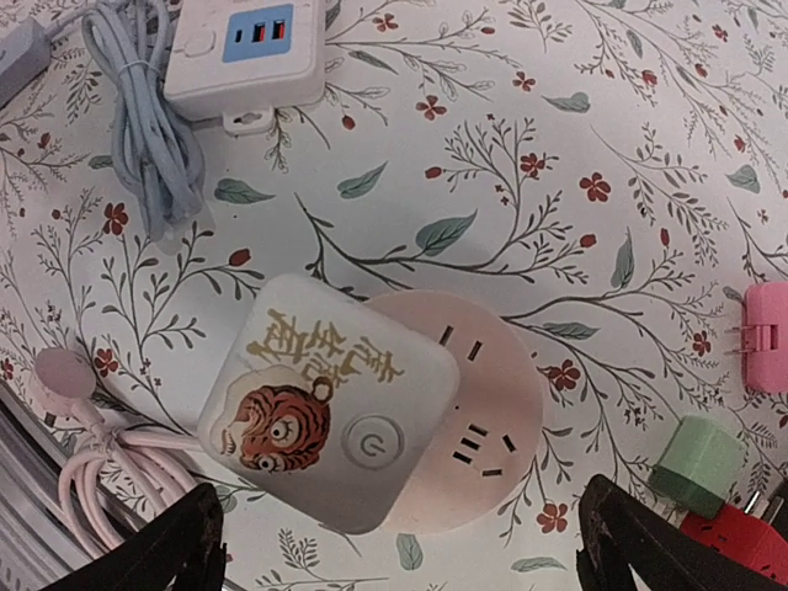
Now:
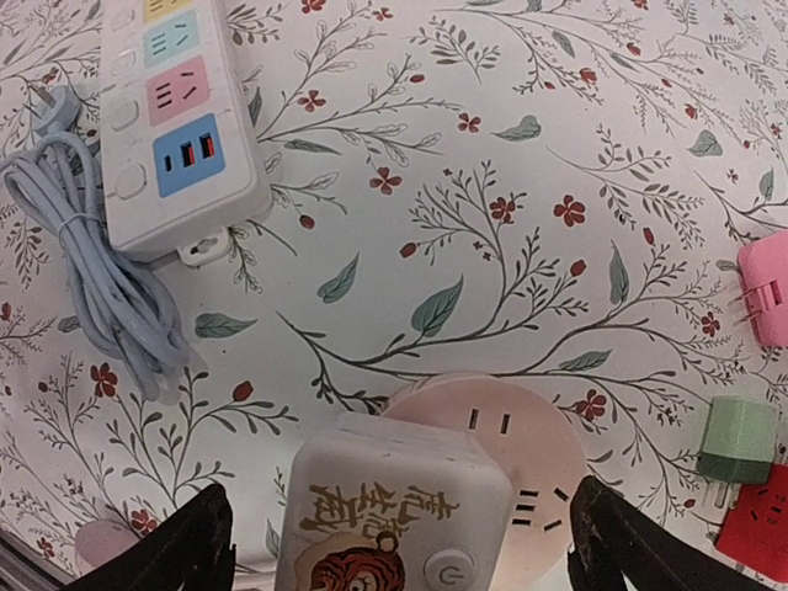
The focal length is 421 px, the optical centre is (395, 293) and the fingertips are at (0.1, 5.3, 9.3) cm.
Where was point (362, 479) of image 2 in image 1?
[320, 316]
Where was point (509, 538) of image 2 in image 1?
[448, 470]
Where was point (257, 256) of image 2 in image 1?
[294, 140]
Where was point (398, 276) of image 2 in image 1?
[416, 193]
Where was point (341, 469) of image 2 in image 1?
[304, 304]
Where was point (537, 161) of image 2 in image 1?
[577, 134]
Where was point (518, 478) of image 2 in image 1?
[472, 411]
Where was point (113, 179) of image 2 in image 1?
[185, 38]
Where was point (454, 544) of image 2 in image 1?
[387, 413]
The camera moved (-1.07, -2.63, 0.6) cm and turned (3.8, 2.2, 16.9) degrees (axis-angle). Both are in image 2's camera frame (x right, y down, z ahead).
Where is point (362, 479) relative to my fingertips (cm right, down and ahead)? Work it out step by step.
Same point in image 1: (320, 316)
Lens distortion: too large to triangulate
Depth by eye ≈ 9.3 cm
Right of the camera ≈ -0.8 cm
Down from the camera ≈ 4.4 cm
Offset = (right, down, depth) − fingertips = (-0.8, 4.4, 9.3) − (0.1, 5.3, 9.3) = (-0.9, -0.9, 0.0) cm
Between the fingers? yes
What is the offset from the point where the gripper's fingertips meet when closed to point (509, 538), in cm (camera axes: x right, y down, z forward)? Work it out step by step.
Same point in image 1: (448, 470)
Lens distortion: too large to triangulate
Depth by eye ≈ 14.4 cm
Right of the camera ≈ 4.5 cm
Down from the camera ≈ 9.8 cm
Offset = (right, down, depth) − fingertips = (4.5, 9.8, 14.4) − (0.1, 5.3, 9.3) = (4.4, 4.5, 5.1) cm
Between the fingers? no
